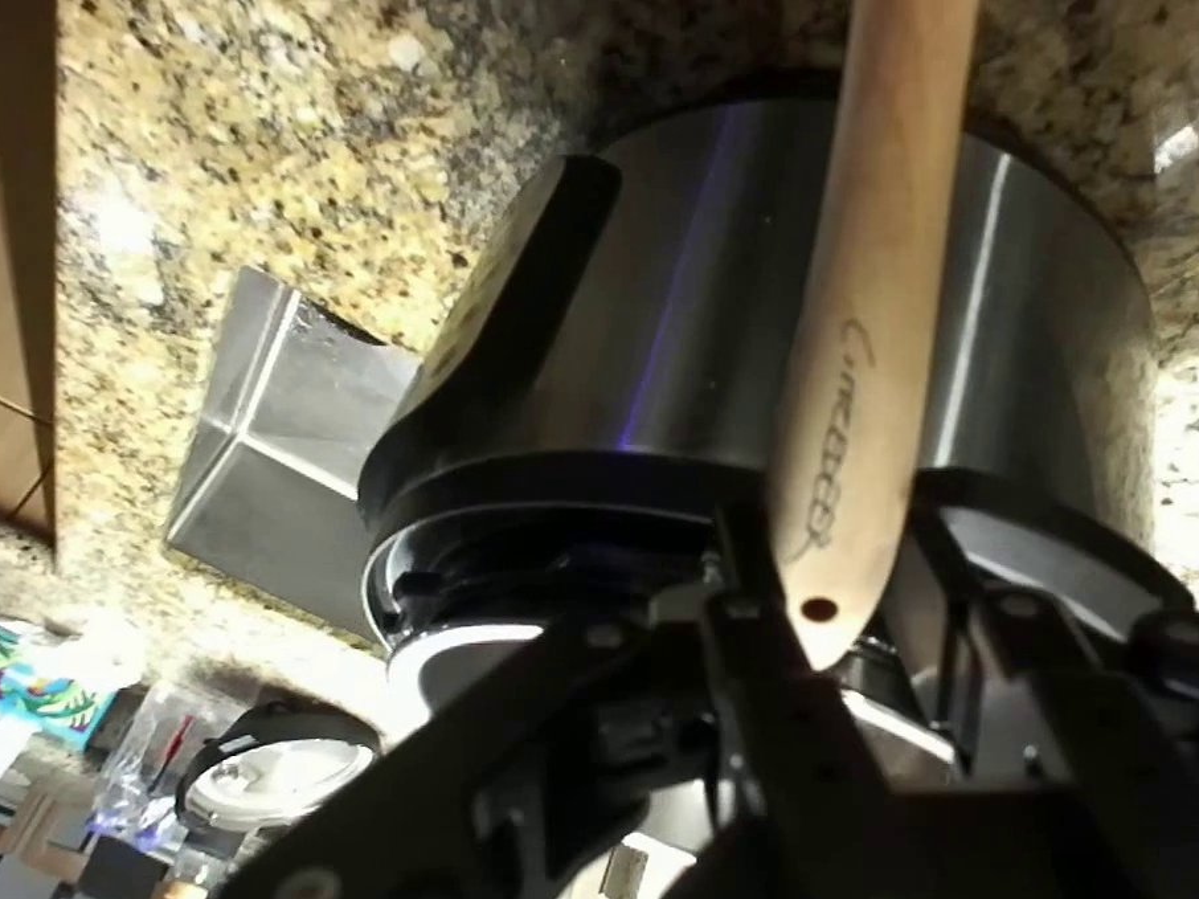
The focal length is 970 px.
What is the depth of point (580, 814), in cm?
12.1
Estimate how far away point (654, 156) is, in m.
0.29
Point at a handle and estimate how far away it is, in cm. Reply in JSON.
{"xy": [884, 264], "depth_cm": 14.8}
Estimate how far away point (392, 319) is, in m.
0.50
